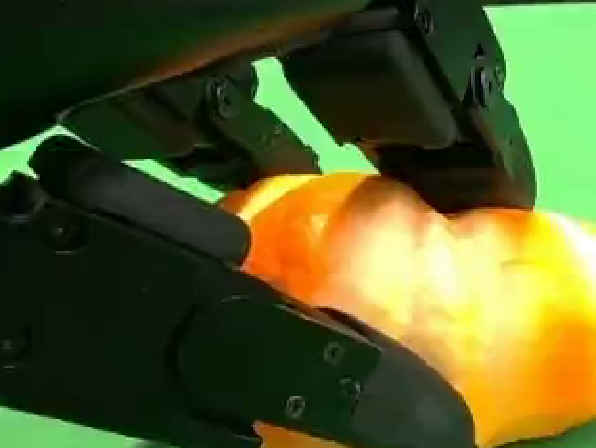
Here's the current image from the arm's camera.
Query: What's the straight distance from the bread near <478, 299> over to pixel <317, 383>?
Result: 39 millimetres.
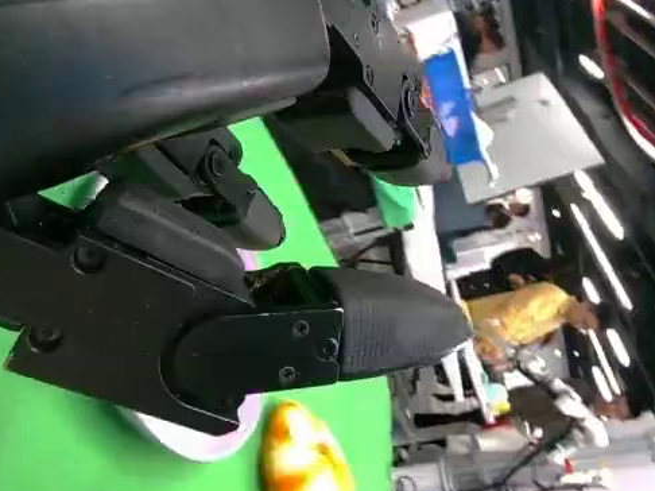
Query: What's the straight distance from pixel <634, 30> over to the bread near <301, 472>?
Result: 6337 millimetres.
